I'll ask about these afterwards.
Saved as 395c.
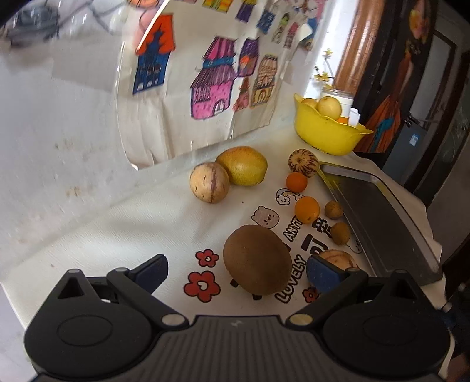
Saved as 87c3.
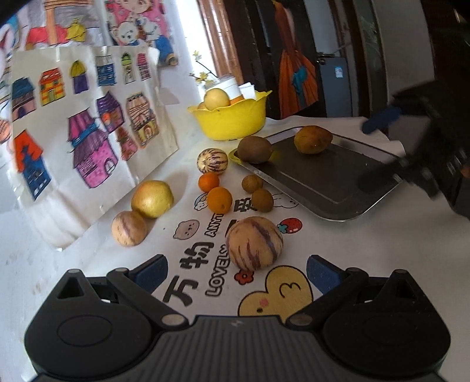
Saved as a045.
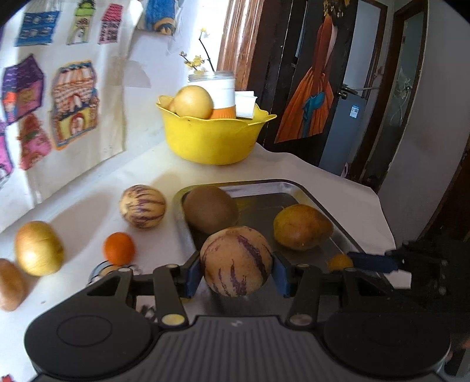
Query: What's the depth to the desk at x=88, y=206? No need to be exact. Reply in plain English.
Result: The camera is 24 cm from the desk at x=88, y=206.
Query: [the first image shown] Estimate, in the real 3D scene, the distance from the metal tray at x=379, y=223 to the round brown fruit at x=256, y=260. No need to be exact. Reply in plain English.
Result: Roughly 28 cm.
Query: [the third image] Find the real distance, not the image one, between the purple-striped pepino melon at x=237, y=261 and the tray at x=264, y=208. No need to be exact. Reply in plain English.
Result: That's roughly 19 cm.
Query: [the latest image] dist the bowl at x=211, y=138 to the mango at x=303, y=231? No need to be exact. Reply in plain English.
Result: approx 19 cm
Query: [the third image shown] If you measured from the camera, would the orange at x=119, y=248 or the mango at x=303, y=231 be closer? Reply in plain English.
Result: The orange is in front.
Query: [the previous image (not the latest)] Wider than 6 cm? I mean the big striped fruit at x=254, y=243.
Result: No.
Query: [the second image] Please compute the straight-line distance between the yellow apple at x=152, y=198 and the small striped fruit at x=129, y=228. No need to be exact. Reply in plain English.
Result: Estimated: 6 cm.
